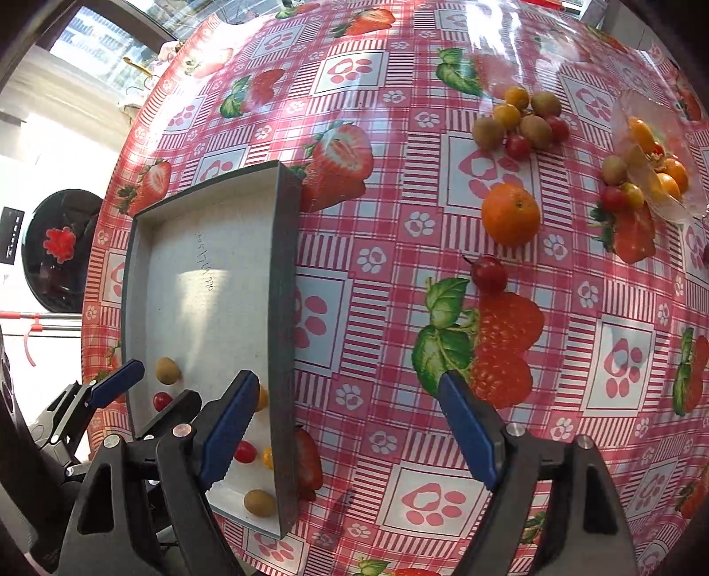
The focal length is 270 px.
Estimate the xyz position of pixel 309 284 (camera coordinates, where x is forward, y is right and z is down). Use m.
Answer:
(0.194, -0.028, -0.013)

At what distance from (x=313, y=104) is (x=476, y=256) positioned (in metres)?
0.20

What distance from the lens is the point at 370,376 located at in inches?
6.95

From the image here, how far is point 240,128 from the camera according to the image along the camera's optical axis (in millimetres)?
235

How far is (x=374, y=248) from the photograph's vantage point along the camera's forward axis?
0.18m

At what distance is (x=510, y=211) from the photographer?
126mm

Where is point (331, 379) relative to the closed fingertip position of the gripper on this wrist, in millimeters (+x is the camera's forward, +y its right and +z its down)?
(55, -13, 18)

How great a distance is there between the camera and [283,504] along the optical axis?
16.0cm

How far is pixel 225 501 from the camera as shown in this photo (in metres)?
0.19

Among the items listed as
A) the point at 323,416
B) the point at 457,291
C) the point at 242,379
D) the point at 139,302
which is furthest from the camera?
the point at 139,302

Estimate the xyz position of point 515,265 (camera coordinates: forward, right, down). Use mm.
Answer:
(153, 109, -24)

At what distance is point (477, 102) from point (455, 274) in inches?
6.08

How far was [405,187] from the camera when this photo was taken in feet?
0.58

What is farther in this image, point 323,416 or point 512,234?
point 323,416

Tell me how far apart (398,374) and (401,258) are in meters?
0.08

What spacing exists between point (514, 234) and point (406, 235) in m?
0.07

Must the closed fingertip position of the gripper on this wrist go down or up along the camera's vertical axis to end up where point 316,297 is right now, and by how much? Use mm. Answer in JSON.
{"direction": "up", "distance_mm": 40}

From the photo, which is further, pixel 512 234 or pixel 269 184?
pixel 269 184

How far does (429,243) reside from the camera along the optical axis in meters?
0.17

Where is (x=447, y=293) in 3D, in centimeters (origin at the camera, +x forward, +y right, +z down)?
(16.5, 6.3, -0.6)

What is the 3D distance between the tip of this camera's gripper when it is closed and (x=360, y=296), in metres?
0.07

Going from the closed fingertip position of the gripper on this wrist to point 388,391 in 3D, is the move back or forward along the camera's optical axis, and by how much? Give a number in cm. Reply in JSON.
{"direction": "forward", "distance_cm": 4.3}

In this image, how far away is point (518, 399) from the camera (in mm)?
145

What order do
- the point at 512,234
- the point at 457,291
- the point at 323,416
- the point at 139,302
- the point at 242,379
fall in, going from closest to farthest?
the point at 242,379, the point at 512,234, the point at 457,291, the point at 323,416, the point at 139,302

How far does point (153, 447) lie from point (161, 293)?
234 millimetres

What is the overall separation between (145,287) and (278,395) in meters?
0.22

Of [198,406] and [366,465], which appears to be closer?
[198,406]
